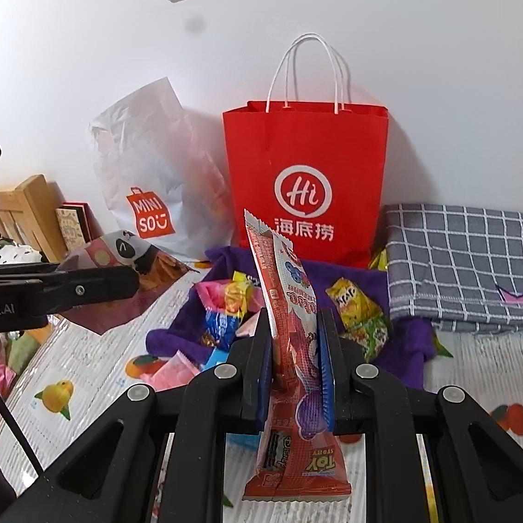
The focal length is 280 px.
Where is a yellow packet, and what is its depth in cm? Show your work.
Pixel: (360, 313)
Opposite edges: (344, 329), (373, 300)
Span in pixels = √((373 - 344)² + (329 - 300)²) = 41 px
True span ≈ 5.8 cm
Depth = focal length × true span / span in pixels = 280 × 5.8 / 41 = 39.6 cm
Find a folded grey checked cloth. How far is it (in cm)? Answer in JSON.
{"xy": [471, 262], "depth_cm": 41.3}
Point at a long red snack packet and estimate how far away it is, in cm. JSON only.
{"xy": [291, 322], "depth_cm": 9.9}
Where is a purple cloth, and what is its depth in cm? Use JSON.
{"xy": [401, 345], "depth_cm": 35.1}
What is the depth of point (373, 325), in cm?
33.3
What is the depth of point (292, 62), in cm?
38.2
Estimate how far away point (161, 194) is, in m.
0.41
